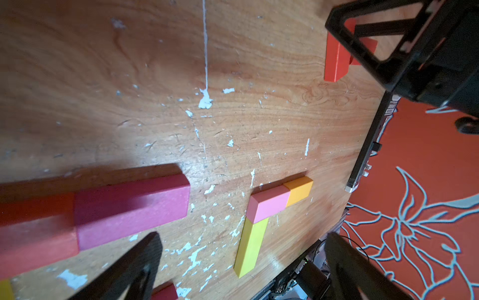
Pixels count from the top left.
left-right and up-down from the gripper's centerline to the red block near (336, 64) ... Right 10 cm / up 8 cm
alignment offset from the gripper axis to the pink block near (117, 210) ... Left 7 cm / up 1 cm
fingertip approach distance the long yellow block near (253, 230) ... 8 cm
the long yellow block near (253, 230) side relative to gripper (left/right) ... Right
forward distance from the fingertips along the approach axis to the red block near (336, 64) ... 14 cm
